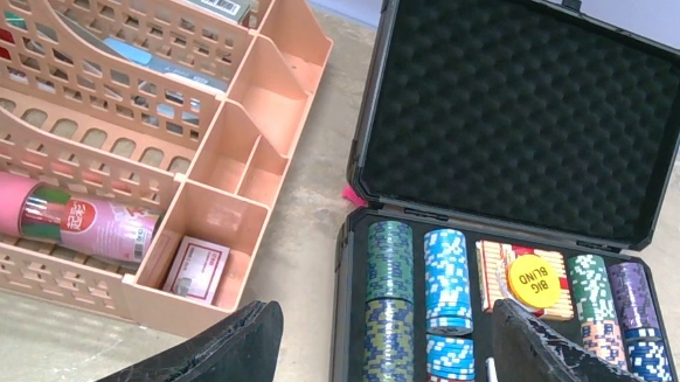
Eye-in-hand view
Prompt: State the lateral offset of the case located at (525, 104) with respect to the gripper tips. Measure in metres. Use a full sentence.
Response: I need to move sideways to line up with the case located at (525, 104), and the move is 0.118 m to the right.

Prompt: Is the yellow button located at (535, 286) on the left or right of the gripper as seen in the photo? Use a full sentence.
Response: To grasp the yellow button located at (535, 286), the jaws have to slide right.

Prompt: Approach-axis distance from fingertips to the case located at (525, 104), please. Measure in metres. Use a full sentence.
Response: The approach depth from the fingertips to the case located at (525, 104) is about 0.330 m.

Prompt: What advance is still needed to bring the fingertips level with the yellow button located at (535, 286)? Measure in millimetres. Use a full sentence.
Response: The fingertips would draw even with the yellow button located at (535, 286) after a forward move of 173 mm.

